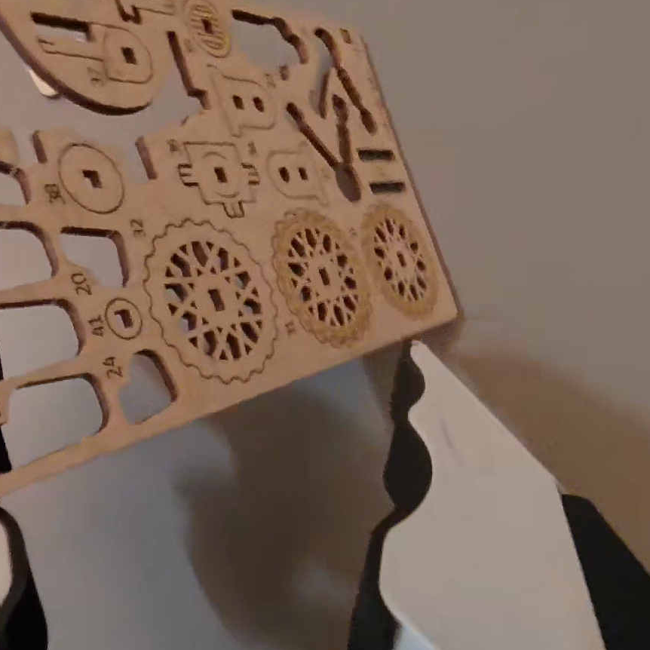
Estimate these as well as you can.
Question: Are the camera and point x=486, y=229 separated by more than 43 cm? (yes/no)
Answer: no

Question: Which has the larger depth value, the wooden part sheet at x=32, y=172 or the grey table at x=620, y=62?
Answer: grey table

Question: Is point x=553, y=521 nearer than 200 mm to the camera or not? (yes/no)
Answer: yes

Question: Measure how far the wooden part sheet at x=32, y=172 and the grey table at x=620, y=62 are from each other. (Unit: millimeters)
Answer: 178

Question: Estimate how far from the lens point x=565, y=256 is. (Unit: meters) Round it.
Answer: 0.20

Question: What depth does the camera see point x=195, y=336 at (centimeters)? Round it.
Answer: 11

